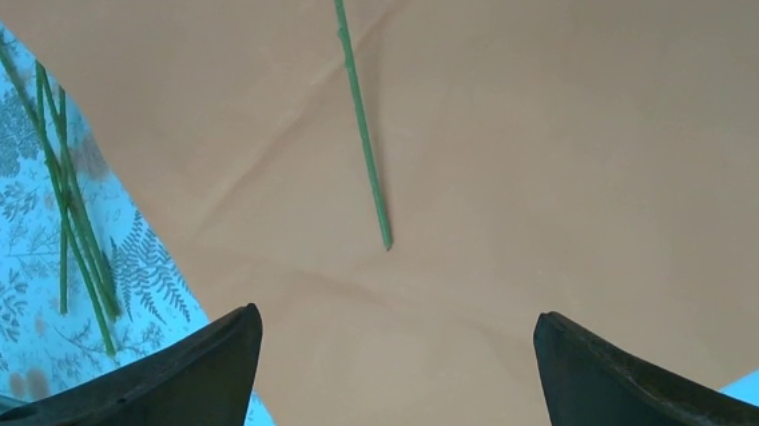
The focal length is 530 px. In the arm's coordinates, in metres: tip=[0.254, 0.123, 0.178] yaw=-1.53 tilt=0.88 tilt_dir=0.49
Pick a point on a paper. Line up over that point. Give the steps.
Paper: pixel (596, 108)
Spot straight below the gripper: (538, 261)
Gap right in the image ≈ 0.028 m
Gap up in the image ≈ 0.082 m
Image right, in the arm's axes = (cos(yaw), sin(yaw)) = (cos(-1.53), sin(-1.53)) = (0.041, -0.999)
Image up, in the arm's axes = (-sin(yaw), cos(yaw)) = (0.999, 0.041)
Move = gap right × image right + gap up × image up = 0.028 × (0.041, -0.999) + 0.082 × (0.999, 0.041) = (0.083, -0.025) m
Goal = tip + move = (0.254, 0.123) + (0.083, -0.025) = (0.337, 0.098) m
Length of the move = √(0.083² + (-0.025)²) = 0.087 m
Lined up before moving (within 0.02 m)? 0.087 ≥ 0.02, so no
